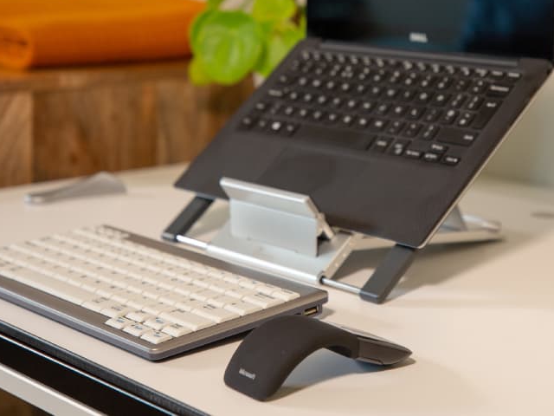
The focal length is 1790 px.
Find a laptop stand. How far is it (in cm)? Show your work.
Position in the image: (309, 237)
Endpoints: (171, 224), (499, 237)
Size in the image = √((499 − 171)² + (237 − 224)²) = 328 px
Real size ≈ 26.0 cm
Depth = focal length × real size ÷ size in the image = 1790 × 26.0 ÷ 328 = 141.9 cm
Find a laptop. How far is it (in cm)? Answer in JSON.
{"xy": [406, 29], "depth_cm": 155.0}
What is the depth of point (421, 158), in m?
1.41
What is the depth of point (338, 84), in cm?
154.2
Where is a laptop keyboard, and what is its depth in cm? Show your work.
Position in the image: (380, 103)
Endpoints: (255, 103), (499, 106)
Size in the image = √((499 − 255)² + (106 − 103)²) = 244 px
Real size ≈ 20.4 cm
Depth = focal length × real size ÷ size in the image = 1790 × 20.4 ÷ 244 = 149.7 cm
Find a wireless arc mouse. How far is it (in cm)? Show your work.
Position in the image: (296, 346)
Endpoints: (227, 364), (410, 350)
Size in the image = √((410 − 227)² + (364 − 350)²) = 184 px
Real size ≈ 11.9 cm
Depth = focal length × real size ÷ size in the image = 1790 × 11.9 ÷ 184 = 115.8 cm
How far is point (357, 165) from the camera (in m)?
1.44
